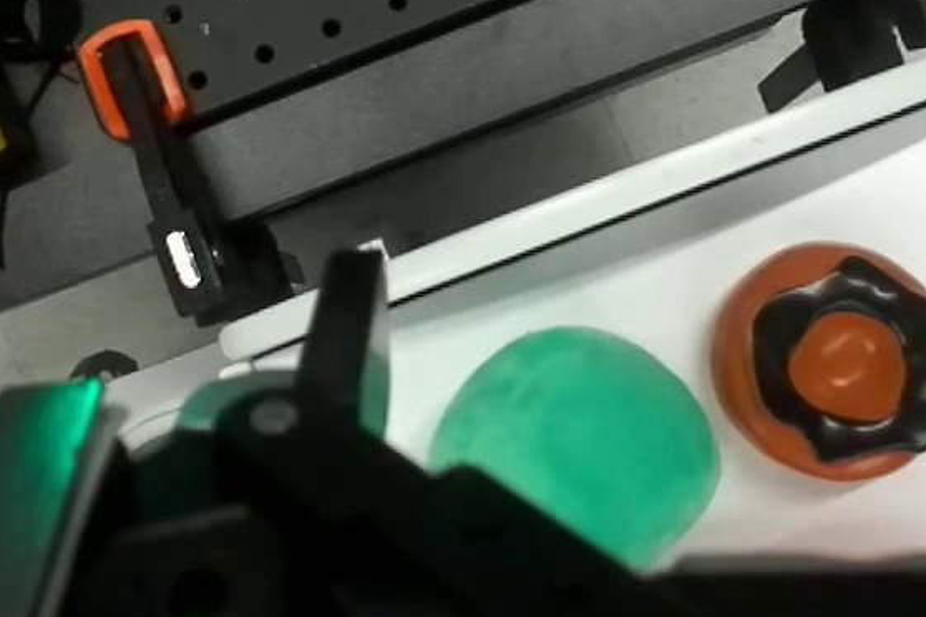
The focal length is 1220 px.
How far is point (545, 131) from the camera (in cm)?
110.2
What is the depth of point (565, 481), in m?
0.265
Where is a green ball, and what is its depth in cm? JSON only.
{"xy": [576, 435], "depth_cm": 26.8}
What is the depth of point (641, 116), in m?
1.125
